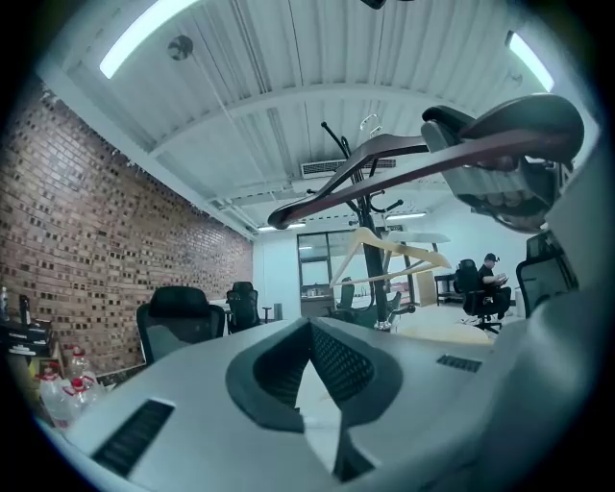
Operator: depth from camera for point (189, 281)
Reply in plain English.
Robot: In camera coordinates, point (189, 281) has a depth of 232.3 centimeters.
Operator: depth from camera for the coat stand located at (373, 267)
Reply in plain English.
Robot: In camera coordinates, the coat stand located at (373, 267) has a depth of 54.0 centimeters.
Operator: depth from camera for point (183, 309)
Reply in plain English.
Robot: In camera coordinates, point (183, 309) has a depth of 70.1 centimeters.
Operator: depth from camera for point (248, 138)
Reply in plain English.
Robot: In camera coordinates, point (248, 138) has a depth of 192.8 centimeters.
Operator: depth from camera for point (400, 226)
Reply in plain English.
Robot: In camera coordinates, point (400, 226) has a depth of 513.6 centimeters.
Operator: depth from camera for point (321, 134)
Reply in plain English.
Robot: In camera coordinates, point (321, 134) has a depth of 198.3 centimeters.
